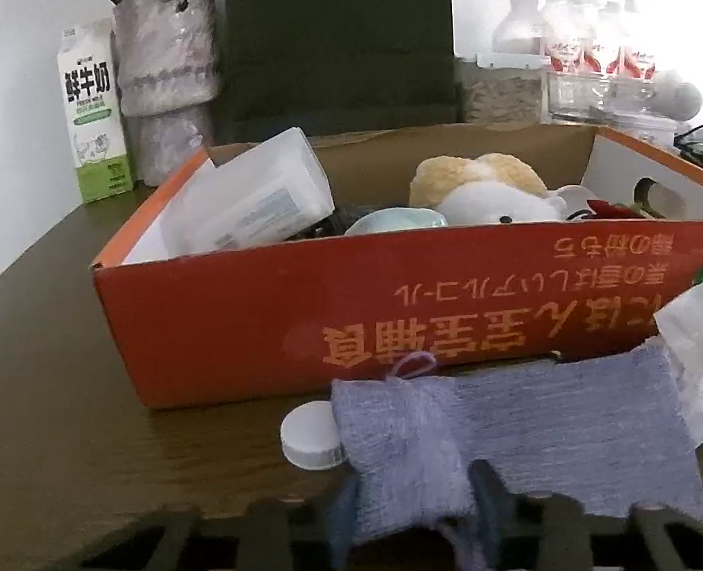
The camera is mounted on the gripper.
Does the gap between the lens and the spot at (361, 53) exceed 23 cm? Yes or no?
yes
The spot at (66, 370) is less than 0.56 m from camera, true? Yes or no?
yes
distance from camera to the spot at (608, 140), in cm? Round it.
38
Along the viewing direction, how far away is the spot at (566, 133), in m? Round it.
0.39
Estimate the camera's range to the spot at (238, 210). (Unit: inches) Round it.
10
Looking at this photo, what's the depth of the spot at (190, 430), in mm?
209
